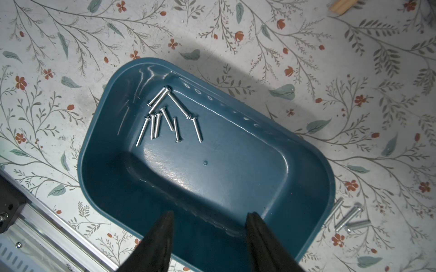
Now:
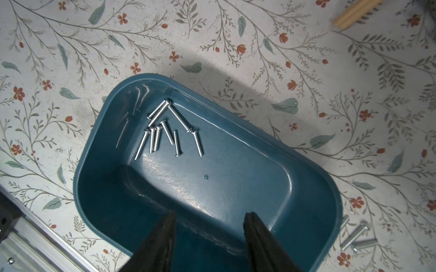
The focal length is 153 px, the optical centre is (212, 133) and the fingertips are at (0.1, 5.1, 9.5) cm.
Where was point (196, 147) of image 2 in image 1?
[195, 133]
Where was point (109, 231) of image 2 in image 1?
[115, 214]
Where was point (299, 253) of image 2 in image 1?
[293, 234]
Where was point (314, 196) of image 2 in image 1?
[309, 179]
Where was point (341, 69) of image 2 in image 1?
[337, 55]
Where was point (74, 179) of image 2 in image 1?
[78, 166]
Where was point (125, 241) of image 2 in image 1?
[130, 224]
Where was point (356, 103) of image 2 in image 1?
[352, 88]
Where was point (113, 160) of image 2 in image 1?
[115, 147]
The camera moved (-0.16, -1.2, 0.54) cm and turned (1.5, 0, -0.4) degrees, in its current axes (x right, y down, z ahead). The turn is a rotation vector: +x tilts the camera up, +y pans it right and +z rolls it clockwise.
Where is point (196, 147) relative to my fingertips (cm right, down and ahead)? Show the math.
Same point in image 1: (195, 133)
Lens distortion: small, but non-square pixels can throw off triangulation
Depth by eye ~ 20.7 cm
Right of the camera ~ -2.2 cm
Down from the camera ~ 1.7 cm
Offset = (right, down, depth) - fingertips = (-2.2, 1.7, 20.7) - (0.1, 5.1, 9.5) = (-2.3, -3.4, 11.2) cm
Would the fingertips close on that exact spot? no
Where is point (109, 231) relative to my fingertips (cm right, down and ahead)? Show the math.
Same point in image 1: (115, 214)
Lens distortion: small, but non-square pixels can throw off triangulation
Depth by eye ~ 15.9 cm
Right of the camera ~ -10.7 cm
Down from the camera ~ 9.5 cm
Offset = (right, down, depth) - fingertips = (-10.7, 9.5, 15.9) - (0.1, 5.1, 9.5) = (-10.8, 4.4, 6.4) cm
Would the fingertips close on that exact spot? no
